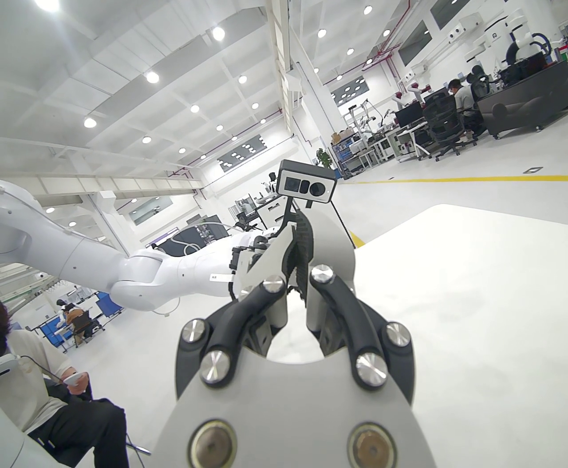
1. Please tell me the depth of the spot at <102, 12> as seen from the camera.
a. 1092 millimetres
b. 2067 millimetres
b
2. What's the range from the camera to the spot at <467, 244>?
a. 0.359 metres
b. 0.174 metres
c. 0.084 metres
a
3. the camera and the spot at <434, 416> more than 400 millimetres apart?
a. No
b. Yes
a
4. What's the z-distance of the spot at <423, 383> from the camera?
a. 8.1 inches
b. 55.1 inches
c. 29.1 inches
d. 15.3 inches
a
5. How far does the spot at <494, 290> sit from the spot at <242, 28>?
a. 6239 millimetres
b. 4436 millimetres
b
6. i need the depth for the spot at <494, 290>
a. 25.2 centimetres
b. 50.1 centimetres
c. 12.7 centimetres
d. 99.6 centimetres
a
